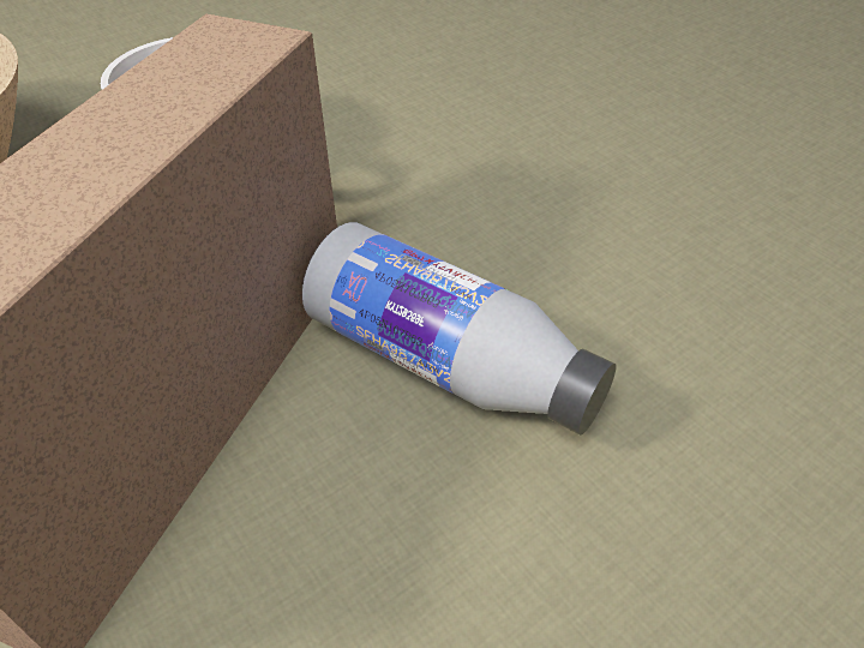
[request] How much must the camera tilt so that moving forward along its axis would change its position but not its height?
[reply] 46 deg
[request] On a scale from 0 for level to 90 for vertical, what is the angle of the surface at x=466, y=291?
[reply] 3 deg
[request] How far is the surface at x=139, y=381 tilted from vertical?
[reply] 0 deg
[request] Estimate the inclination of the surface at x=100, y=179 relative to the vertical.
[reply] 90 deg
